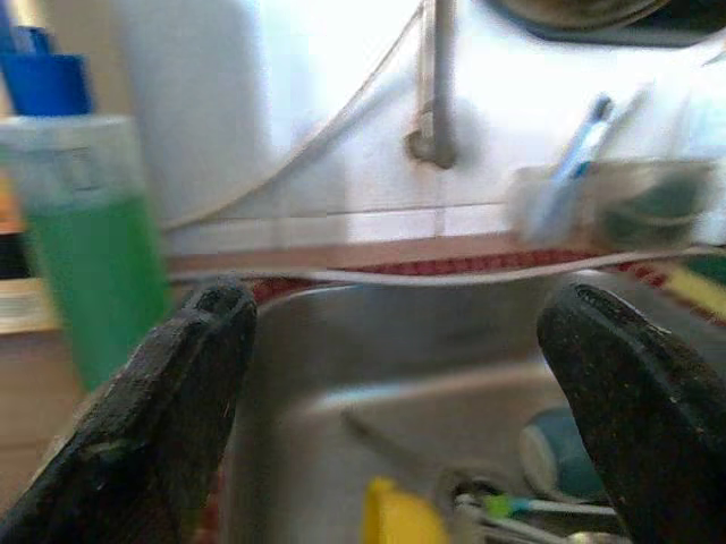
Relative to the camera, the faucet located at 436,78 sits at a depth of 43.4cm.
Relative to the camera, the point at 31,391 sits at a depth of 29.1cm.
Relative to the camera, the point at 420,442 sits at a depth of 46.1cm.
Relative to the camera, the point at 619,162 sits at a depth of 51.5cm.
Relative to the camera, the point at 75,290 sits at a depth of 22.3cm.
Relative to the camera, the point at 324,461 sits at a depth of 43.6cm.
